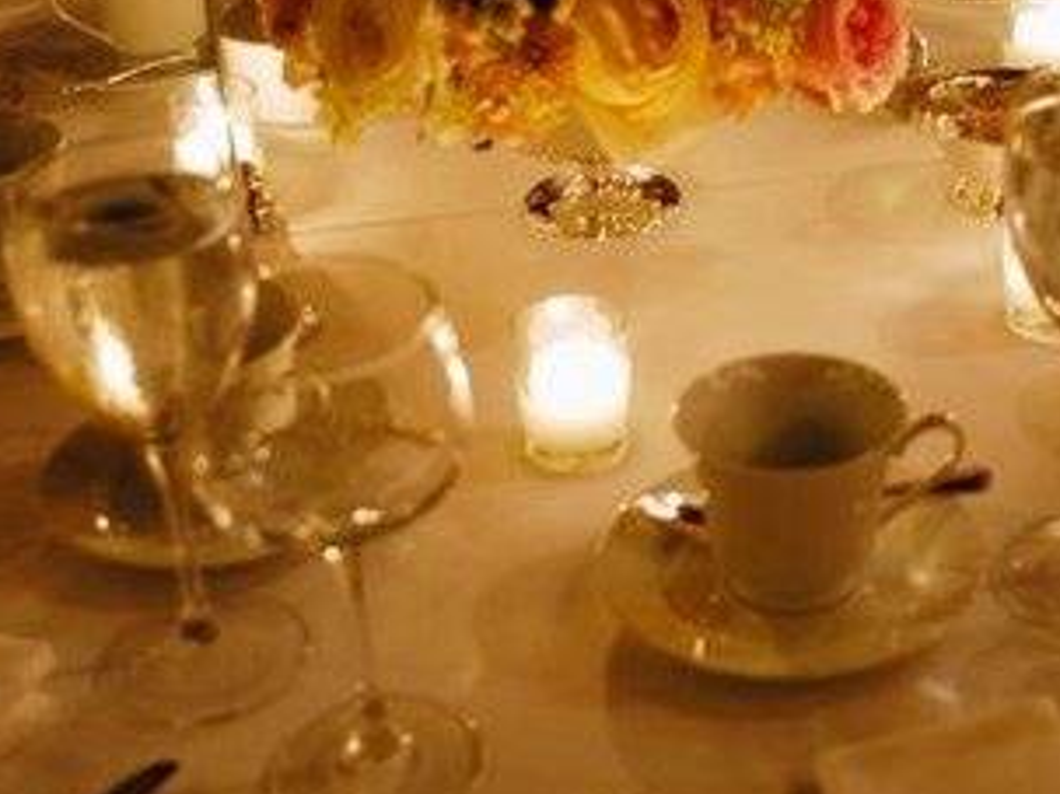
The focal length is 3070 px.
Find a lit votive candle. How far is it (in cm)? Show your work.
Position in the image: (575, 383)
Edges: (568, 299), (578, 470)
Apparent span = sqrt((578 - 568)**2 + (470 - 299)**2) = 171 px
Real span ~ 6.9 cm
Distance = focal length * real span / apparent span = 3070 * 6.9 / 171 = 123.9 cm
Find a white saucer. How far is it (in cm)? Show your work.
Position in the image: (792, 645)
Edges: (606, 603), (974, 589)
Apparent span = sqrt((974 - 606)**2 + (603 - 589)**2) = 368 px
Real span ~ 13.6 cm
Distance = focal length * real span / apparent span = 3070 * 13.6 / 368 = 113.5 cm
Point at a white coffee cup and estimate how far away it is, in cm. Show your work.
Position in the image: (802, 473)
Edges: (771, 610), (827, 355)
Apparent span = sqrt((827 - 771)**2 + (610 - 355)**2) = 261 px
Real span ~ 9.5 cm
Distance = focal length * real span / apparent span = 3070 * 9.5 / 261 = 111.7 cm
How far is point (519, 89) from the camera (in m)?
1.322
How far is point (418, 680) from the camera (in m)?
1.118
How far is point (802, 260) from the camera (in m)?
1.395
